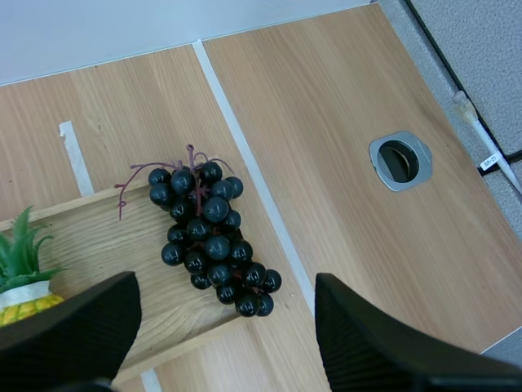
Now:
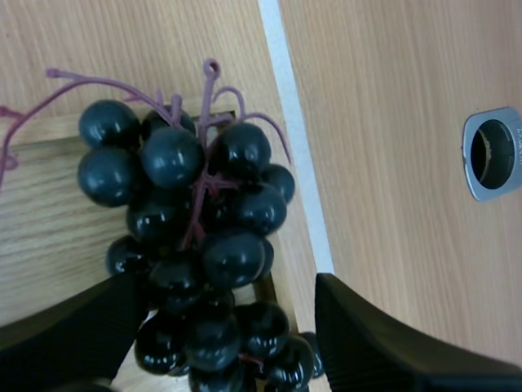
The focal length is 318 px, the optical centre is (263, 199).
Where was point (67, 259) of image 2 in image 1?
[146, 242]
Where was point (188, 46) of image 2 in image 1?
[192, 142]
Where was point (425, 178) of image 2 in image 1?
[347, 183]
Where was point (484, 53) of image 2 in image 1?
[371, 105]
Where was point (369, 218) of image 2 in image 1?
[310, 211]
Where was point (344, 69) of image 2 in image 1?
[276, 134]
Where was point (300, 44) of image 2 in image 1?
[248, 128]
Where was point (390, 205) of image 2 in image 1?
[324, 202]
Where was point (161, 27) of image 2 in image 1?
[179, 137]
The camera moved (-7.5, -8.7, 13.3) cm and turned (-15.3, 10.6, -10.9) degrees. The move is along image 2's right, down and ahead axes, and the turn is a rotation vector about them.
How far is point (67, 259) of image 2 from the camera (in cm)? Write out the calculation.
In image 1: (146, 242)
Lens distortion: small
With the camera's turn undone = (146, 242) rotated by (15.3, -10.6, 10.9) degrees = (74, 125)
Disparity in y = 125 − 259 = -134 px
Pixels from centre = 125 − 199 = -74 px
Depth = (focal length × move down − pixels from centre × move ahead) / disparity = (318 × (-8.7) − (-74) × 13.3) / (-134) = (-2766.6 − (-984.2)) / (-134) = -1782.4 / (-134) = 13.3 cm
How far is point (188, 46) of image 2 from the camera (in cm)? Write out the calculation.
In image 1: (192, 142)
Lens distortion: small
With the camera's turn undone = (192, 142) rotated by (15.3, -10.6, 10.9) degrees = (139, 20)
Disparity in x = 139 − 188 = -49 px
Pixels from centre = 139 − 263 = -124 px
Depth = (focal length × move right − pixels from centre × move ahead) / disparity = (318 × (-7.5) − (-124) × 13.3) / (-49) = (-2385 − (-1649.2)) / (-49) = -735.8 / (-49) = 15.0 cm
